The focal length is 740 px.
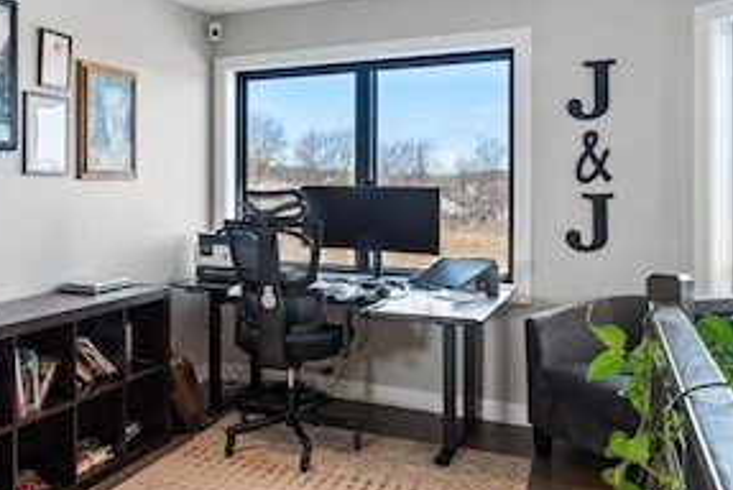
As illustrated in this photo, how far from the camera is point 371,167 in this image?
15.3 feet

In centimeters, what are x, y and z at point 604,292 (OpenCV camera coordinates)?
(115, 22, 418)

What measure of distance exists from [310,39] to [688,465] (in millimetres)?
3897

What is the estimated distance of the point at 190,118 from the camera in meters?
4.57

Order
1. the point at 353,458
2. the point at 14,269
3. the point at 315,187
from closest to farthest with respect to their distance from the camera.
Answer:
the point at 14,269 < the point at 353,458 < the point at 315,187

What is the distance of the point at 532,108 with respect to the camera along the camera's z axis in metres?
4.22

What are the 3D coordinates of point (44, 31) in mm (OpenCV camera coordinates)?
(-1495, -997, 3196)

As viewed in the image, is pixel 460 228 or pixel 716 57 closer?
pixel 716 57

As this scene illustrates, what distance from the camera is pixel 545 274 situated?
426cm

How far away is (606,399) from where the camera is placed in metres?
3.47

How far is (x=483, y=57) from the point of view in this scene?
4.40 m

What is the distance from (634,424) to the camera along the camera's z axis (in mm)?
3450

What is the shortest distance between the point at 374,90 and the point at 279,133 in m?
0.69

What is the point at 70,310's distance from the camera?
2.95 metres

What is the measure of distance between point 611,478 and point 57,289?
2774mm

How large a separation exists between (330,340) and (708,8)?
2323mm

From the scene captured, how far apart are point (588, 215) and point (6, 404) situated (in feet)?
9.82

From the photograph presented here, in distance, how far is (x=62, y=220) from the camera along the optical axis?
11.2 feet

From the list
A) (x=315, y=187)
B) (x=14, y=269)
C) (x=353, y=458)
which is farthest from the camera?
(x=315, y=187)

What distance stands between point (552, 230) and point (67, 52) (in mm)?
2677

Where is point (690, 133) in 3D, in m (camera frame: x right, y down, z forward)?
(1.47, -0.54, 3.89)

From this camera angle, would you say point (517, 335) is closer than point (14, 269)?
No

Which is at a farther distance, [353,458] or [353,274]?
[353,274]
